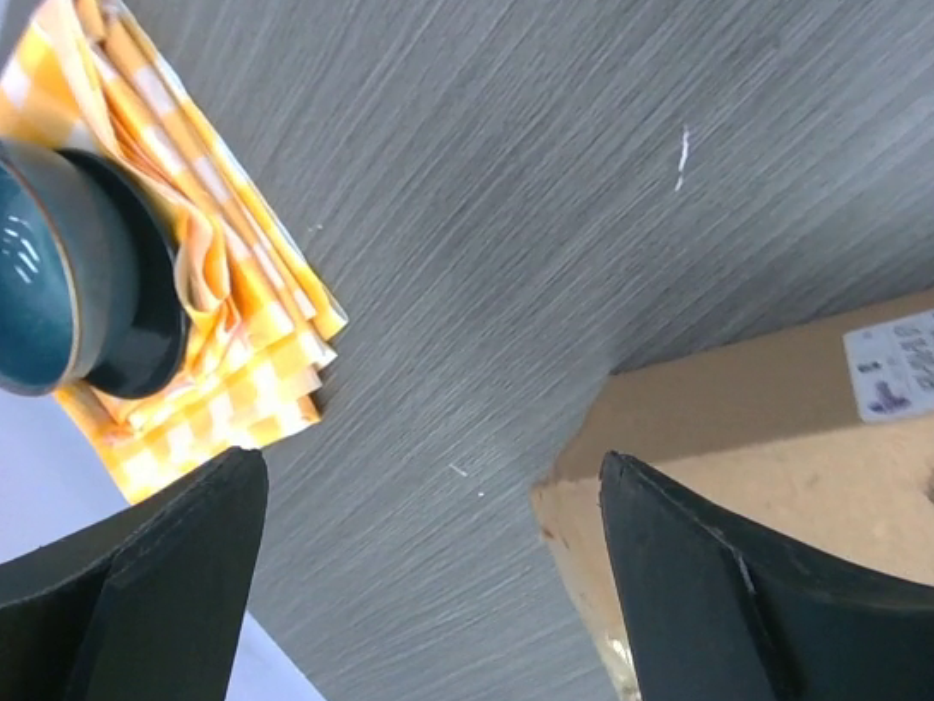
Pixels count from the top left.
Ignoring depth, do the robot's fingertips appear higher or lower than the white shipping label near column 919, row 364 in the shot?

lower

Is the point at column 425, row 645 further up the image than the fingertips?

no

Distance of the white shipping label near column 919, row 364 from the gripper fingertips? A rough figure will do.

approx. 14 centimeters

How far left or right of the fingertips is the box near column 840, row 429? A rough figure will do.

10 centimeters to the right

